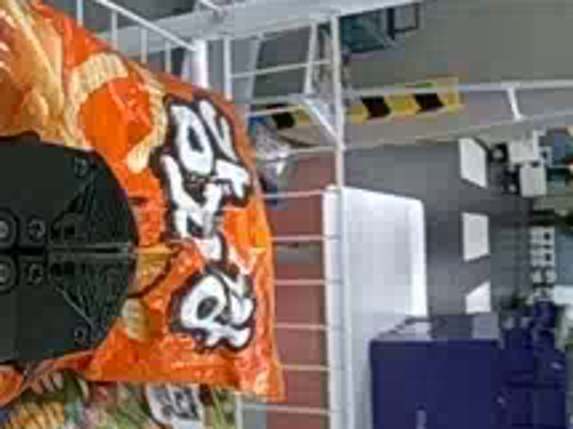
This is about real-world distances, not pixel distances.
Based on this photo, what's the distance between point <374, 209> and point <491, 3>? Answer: 1.17 meters
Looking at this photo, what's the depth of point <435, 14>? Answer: 1.98 meters
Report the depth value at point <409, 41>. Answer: 2.02 meters
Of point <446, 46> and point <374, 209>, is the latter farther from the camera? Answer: No
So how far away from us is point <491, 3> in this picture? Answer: 1.89 meters
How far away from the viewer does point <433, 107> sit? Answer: 1.92 meters
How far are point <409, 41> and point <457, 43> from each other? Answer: 0.17 meters
